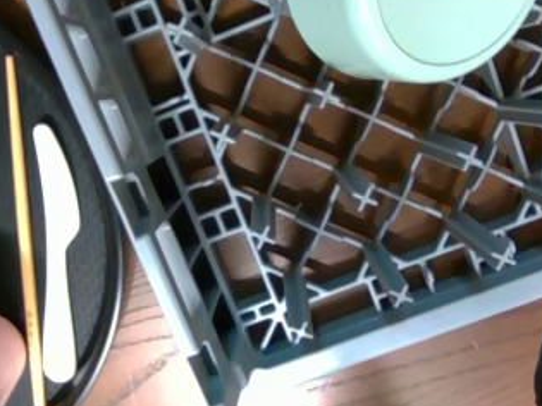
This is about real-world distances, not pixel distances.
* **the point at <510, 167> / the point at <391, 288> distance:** 10.8 cm
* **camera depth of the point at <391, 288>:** 33.2 cm
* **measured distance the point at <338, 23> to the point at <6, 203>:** 25.2 cm
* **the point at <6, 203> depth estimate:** 36.1 cm
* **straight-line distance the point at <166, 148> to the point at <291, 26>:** 10.5 cm
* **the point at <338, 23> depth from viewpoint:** 23.3 cm
